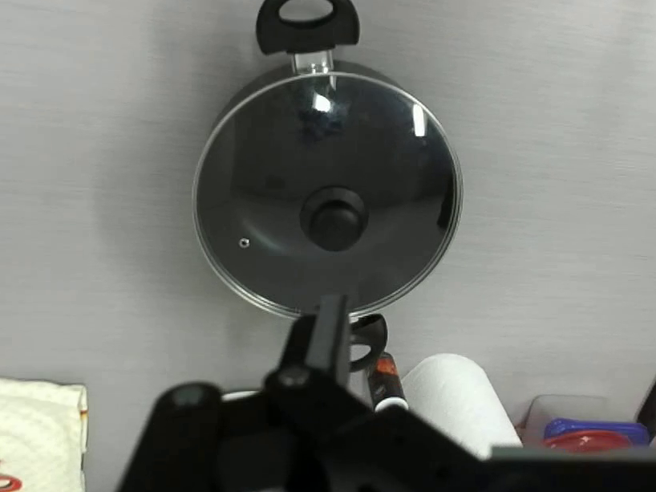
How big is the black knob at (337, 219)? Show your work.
Actual size ≈ 6.1 cm
Endpoints: (304, 203), (363, 232)
Size in the image = √((363 - 304)² + (232 - 203)²) = 66 px
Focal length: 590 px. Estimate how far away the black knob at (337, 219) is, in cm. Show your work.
Distance from the camera = focal length × actual size / size in the image = 590 × 6.1 / 66 = 54.5 cm
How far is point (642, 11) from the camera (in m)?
0.619
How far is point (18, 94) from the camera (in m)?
0.561
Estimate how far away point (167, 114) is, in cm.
59.1
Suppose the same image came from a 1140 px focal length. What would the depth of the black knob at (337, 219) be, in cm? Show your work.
Distance from the camera = focal length × actual size / size in the image = 1140 × 6.1 / 66 = 105.4 cm
